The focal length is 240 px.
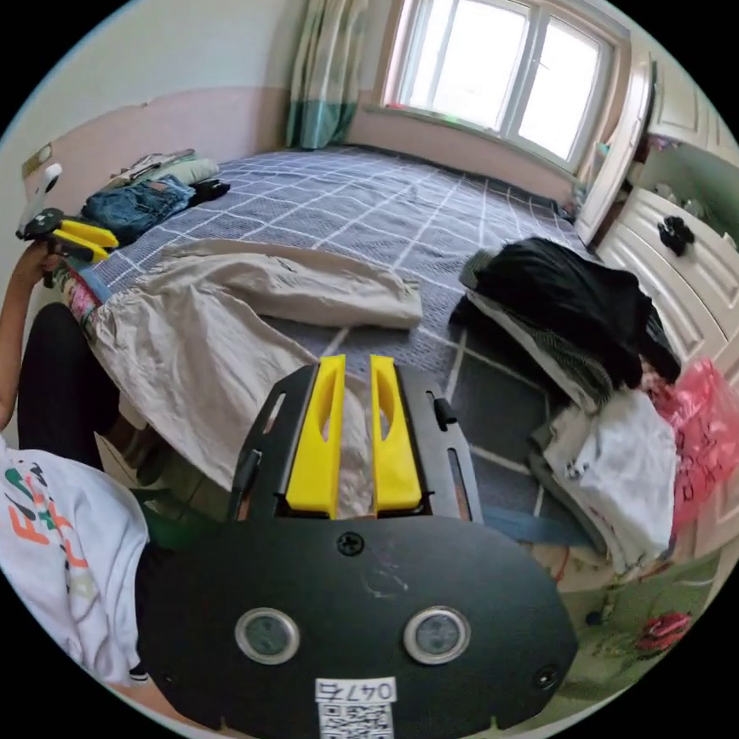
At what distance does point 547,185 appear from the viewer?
3.687 ft

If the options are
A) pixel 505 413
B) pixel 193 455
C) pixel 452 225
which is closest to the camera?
pixel 193 455

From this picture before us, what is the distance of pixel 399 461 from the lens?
0.232ft

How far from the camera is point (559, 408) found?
33.9 cm

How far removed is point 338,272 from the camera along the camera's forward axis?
0.45m

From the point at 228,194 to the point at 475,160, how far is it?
1677mm

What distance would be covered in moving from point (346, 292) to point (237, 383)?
10.00 inches

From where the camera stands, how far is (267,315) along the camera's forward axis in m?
0.36

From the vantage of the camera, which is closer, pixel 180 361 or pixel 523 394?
pixel 180 361

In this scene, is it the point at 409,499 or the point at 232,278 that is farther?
the point at 232,278

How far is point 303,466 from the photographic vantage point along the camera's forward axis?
0.07m

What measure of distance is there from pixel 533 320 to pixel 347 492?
0.34 metres

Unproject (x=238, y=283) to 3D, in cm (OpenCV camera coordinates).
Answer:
(-22.1, -14.3, 35.4)

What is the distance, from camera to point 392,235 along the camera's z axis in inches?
23.55

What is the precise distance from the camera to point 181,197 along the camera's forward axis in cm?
54.8

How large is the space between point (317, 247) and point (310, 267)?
0.307 feet

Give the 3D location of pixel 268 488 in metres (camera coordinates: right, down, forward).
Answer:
(-0.029, 0.035, 0.061)

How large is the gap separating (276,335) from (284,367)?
52mm

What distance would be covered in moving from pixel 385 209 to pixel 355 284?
46.8 cm

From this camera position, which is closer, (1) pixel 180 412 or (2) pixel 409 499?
(2) pixel 409 499

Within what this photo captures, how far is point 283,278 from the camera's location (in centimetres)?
38.5

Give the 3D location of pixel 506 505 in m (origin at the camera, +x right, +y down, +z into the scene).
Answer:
(0.181, 0.181, 0.258)

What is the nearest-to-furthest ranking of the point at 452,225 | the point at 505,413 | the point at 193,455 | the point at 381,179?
1. the point at 193,455
2. the point at 505,413
3. the point at 452,225
4. the point at 381,179
